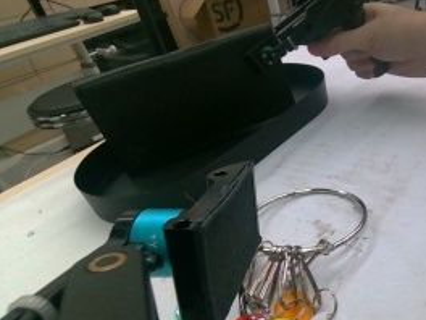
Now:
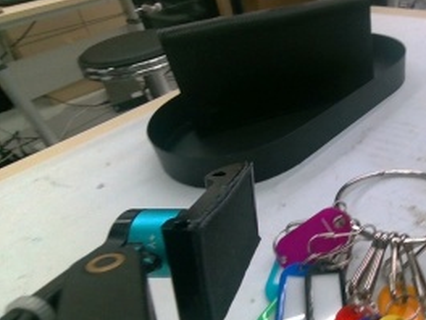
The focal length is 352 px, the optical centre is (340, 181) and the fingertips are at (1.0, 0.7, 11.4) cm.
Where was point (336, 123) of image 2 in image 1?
[259, 149]
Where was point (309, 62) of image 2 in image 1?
[227, 95]
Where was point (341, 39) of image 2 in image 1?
[254, 71]
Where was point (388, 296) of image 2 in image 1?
[279, 302]
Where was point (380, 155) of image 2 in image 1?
[295, 177]
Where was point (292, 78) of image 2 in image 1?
[214, 111]
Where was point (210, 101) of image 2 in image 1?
[137, 141]
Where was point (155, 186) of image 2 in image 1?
[86, 228]
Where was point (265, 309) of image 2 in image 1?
out of view
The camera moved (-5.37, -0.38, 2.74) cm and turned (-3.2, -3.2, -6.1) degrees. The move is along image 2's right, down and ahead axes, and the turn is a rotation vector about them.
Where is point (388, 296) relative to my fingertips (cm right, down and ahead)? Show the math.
In image 1: (279, 302)
Lens distortion: small
Corrected for the turn = (279, 302) rotated by (3.2, 3.2, 6.1) degrees = (289, 274)
Shift in x = 289 - 388 = -99 px
Pixels from centre = 289 - 340 = -51 px
Depth = (focal length * move right - pixels from centre * move ahead) / shift = (352 * (-5.37) - (-51) * 2.74) / (-99) = (-1890.24 - (-139.74)) / (-99) = -1750.5 / (-99) = 17.7 cm
Right of the camera = (x - centre x) * depth / focal length = (388 - 340) * 17.7 / 352 = 2.4 cm
Down from the camera = (y - centre y) * depth / focal length = (296 - 181) * 17.7 / 352 = 5.8 cm
Offset = (right, down, depth) - fingertips = (2.4, 5.8, 17.7) - (1.0, 0.7, 11.4) = (1.4, 5.1, 6.3) cm
Between the fingers? no
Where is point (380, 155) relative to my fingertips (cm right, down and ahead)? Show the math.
In image 1: (295, 177)
Lens distortion: small
Corrected for the turn = (295, 177) rotated by (3.2, 3.2, 6.1) degrees = (316, 154)
Shift in x = 316 - 380 = -64 px
Pixels from centre = 316 - 340 = -24 px
Depth = (focal length * move right - pixels from centre * move ahead) / shift = (352 * (-5.37) - (-24) * 2.74) / (-64) = (-1890.24 - (-65.76)) / (-64) = -1824.48 / (-64) = 28.5 cm
Right of the camera = (x - centre x) * depth / focal length = (380 - 340) * 28.5 / 352 = 3.2 cm
Down from the camera = (y - centre y) * depth / focal length = (155 - 181) * 28.5 / 352 = -2.1 cm
Offset = (right, down, depth) - fingertips = (3.2, -2.1, 28.5) - (1.0, 0.7, 11.4) = (2.2, -2.8, 17.1) cm
Between the fingers? no
